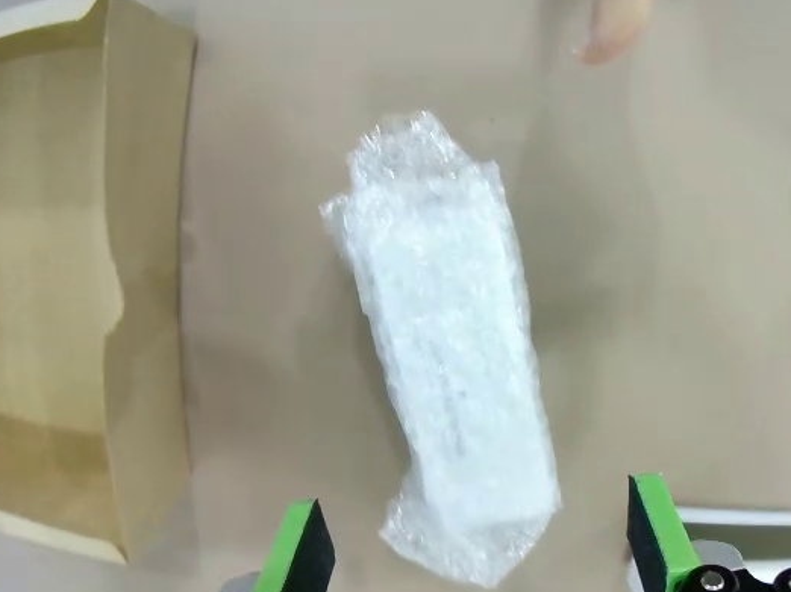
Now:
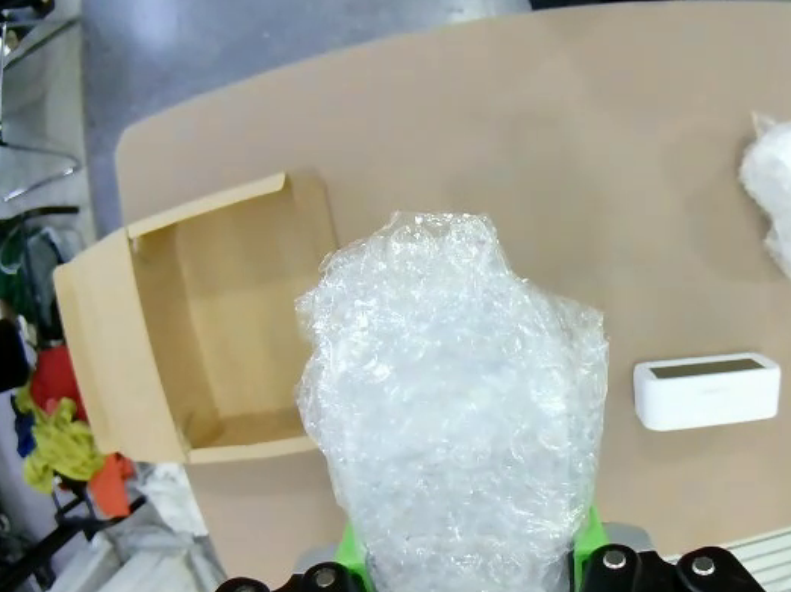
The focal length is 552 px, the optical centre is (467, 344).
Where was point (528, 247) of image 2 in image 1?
[539, 270]
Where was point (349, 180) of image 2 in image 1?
[244, 50]
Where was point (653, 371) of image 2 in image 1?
hidden
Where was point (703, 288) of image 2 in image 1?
[782, 413]
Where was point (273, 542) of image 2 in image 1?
out of view
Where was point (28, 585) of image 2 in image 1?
out of view
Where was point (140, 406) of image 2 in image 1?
out of view
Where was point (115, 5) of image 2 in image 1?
out of view
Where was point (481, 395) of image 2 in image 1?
moved
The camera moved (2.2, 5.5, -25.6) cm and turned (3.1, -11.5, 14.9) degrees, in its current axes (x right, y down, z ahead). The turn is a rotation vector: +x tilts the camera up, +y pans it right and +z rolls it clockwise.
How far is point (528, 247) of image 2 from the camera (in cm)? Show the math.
Same point in image 1: (539, 270)
Lens distortion: small
With the camera's turn undone = (539, 270) rotated by (-3.1, 11.5, -14.9) degrees = (635, 266)
Shift in x = 635 − 528 = 107 px
Pixels from centre = 635 − 467 = 168 px
Depth = (focal length × move right − pixels from centre × move ahead) ÷ shift = (552 × 2.2 − 168 × (-25.6)) ÷ 107 = (1214.4 − (-4300.8)) ÷ 107 = 5515.2 ÷ 107 = 51.5 cm
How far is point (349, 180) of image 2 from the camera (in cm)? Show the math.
Same point in image 1: (244, 50)
Lens distortion: too large to triangulate
Depth ≈ 51.2 cm
